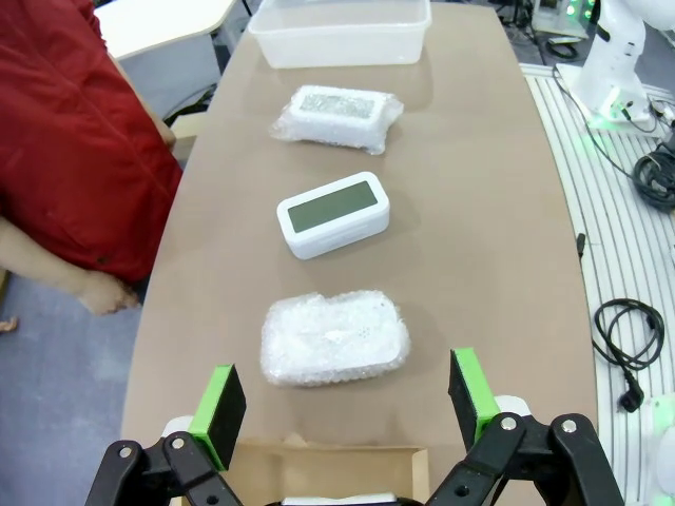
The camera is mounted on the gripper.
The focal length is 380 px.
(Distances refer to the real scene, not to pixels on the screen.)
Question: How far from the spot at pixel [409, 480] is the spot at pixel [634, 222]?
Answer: Roughly 642 mm.

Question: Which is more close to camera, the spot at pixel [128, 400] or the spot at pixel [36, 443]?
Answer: The spot at pixel [128, 400].

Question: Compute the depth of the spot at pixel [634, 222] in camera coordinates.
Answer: Roughly 601 mm.

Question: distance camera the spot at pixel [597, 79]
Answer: Roughly 659 mm.

